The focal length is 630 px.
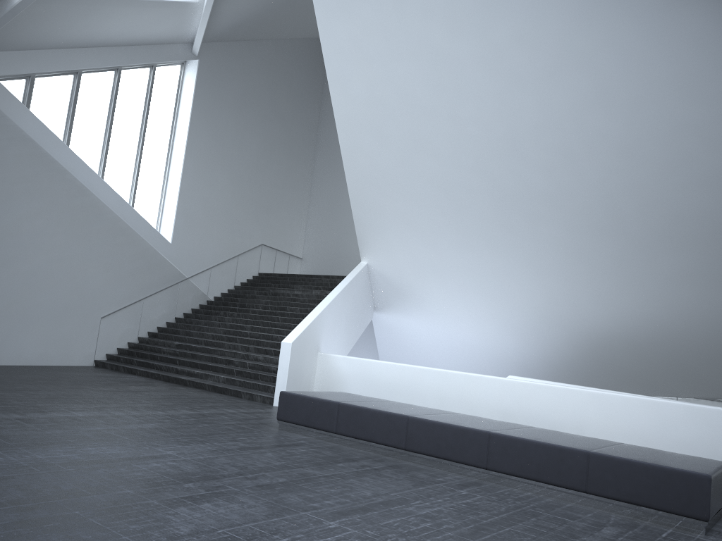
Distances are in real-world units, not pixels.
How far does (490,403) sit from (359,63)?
23.7 feet

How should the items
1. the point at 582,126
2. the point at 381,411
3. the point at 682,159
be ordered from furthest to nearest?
the point at 582,126 > the point at 682,159 > the point at 381,411

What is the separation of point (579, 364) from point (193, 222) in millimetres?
12232

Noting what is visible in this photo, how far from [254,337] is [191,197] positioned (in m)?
5.71

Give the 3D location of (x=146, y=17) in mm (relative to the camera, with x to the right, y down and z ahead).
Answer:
(-5373, -6343, 15648)

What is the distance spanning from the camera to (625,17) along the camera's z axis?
877 centimetres

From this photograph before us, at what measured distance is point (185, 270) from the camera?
19635mm

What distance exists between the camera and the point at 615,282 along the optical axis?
484 inches

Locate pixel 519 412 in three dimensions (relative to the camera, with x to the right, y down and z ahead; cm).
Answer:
(281, 251, 1105)

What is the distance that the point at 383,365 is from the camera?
13.0 m

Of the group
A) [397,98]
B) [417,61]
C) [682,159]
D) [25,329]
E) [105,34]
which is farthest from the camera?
[105,34]

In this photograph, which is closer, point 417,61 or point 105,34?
point 417,61

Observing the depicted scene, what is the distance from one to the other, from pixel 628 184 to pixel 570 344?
508 cm

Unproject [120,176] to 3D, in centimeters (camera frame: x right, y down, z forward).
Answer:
(-678, -266, 1765)

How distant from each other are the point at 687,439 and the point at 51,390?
1032 centimetres

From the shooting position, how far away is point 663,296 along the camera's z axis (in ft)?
38.5

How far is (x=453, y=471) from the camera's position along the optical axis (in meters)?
7.58

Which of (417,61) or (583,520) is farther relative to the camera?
(417,61)

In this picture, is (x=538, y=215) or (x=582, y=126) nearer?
(x=582, y=126)

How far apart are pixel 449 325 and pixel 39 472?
13.1m

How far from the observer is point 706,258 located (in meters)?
10.6

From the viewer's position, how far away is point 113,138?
56.8ft

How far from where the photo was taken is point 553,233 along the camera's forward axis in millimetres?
12485
